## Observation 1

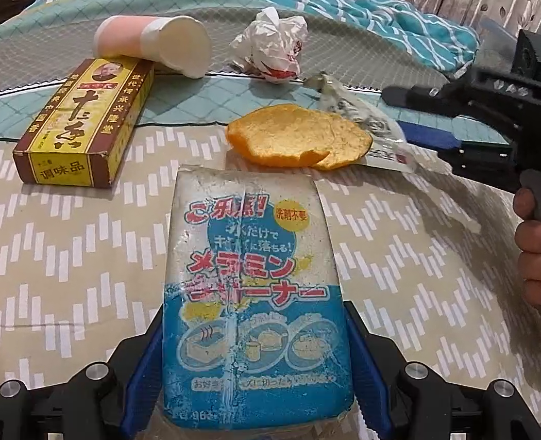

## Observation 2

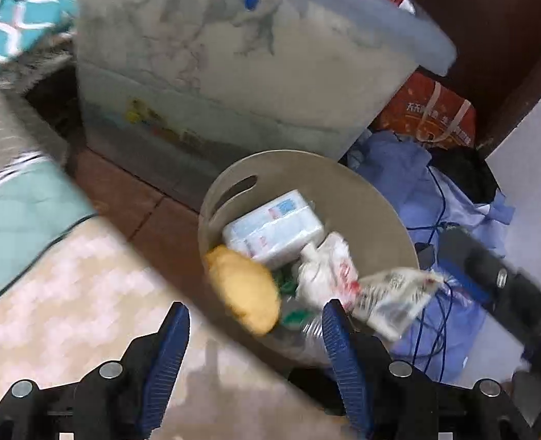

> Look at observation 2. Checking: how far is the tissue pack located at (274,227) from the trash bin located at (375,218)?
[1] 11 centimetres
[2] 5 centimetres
[1]
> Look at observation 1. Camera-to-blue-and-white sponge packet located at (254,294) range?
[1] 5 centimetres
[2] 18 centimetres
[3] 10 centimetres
[3]
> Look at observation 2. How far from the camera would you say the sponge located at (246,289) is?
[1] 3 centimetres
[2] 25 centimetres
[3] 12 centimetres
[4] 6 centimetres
[2]
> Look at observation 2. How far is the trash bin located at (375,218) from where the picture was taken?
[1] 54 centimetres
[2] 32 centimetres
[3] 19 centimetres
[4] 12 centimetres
[2]
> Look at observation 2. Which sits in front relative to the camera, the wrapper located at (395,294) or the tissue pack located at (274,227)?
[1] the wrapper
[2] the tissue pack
[1]
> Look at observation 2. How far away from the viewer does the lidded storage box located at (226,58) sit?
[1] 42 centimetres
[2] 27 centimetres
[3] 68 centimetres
[2]
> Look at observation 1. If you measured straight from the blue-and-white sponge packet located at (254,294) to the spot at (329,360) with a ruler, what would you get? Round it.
3 centimetres
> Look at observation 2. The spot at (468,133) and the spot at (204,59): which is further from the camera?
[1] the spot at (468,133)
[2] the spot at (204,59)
[1]
